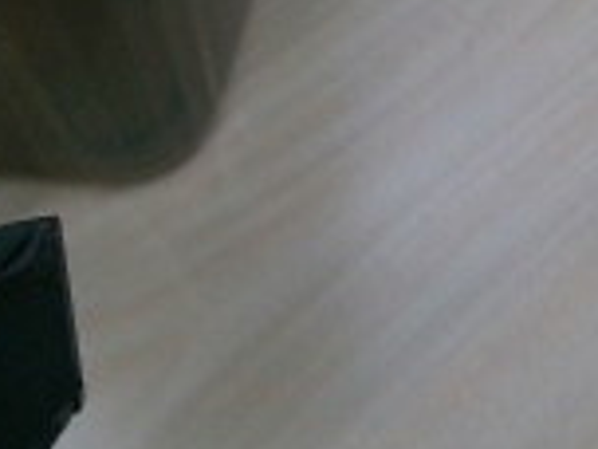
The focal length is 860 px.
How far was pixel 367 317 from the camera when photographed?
0.709ft

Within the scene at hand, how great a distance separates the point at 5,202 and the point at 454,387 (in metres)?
0.14

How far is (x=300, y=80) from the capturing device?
0.26m

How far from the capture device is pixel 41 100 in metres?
0.21

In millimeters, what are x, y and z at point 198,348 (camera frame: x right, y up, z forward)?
(-24, -31, 218)

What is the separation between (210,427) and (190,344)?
22mm

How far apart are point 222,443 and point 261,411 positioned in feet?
0.04

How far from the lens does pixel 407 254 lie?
22.4 cm

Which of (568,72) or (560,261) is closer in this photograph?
(560,261)

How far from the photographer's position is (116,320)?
8.88 inches

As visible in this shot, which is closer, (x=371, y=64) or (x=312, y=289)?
(x=312, y=289)

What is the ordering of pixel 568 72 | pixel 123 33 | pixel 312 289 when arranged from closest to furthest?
pixel 123 33 < pixel 312 289 < pixel 568 72

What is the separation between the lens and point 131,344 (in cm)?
22.1

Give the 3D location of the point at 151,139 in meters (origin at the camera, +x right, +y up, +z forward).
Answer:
(-0.038, 0.022, 0.232)

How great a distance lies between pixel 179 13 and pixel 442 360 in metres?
0.10

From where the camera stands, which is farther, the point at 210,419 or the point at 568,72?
the point at 568,72

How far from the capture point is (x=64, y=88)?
210 millimetres

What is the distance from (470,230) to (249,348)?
0.07 metres

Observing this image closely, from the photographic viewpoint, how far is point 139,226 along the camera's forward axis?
239 millimetres

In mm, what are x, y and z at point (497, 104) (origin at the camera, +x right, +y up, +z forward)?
(58, 35, 244)

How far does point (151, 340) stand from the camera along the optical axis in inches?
8.72

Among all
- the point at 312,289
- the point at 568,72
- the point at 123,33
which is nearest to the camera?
the point at 123,33

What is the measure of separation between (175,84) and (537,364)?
0.11 meters
